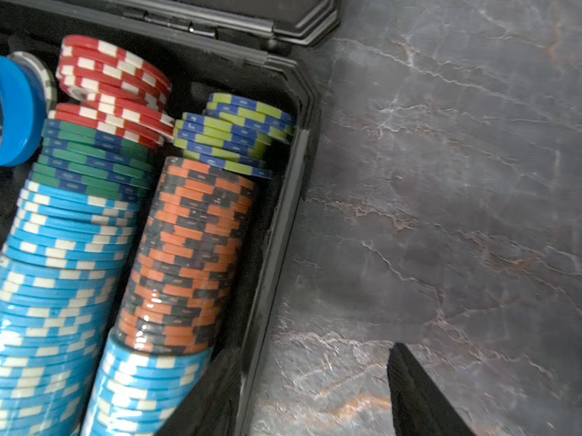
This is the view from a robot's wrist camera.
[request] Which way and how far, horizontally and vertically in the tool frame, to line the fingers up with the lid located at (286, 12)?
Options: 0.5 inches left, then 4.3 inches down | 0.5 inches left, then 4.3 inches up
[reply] 0.5 inches left, then 4.3 inches up
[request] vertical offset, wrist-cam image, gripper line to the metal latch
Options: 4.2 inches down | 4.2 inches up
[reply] 4.2 inches up
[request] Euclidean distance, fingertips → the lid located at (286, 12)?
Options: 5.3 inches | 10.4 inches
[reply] 5.3 inches
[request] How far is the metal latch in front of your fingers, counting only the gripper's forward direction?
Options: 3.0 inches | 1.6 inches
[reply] 3.0 inches
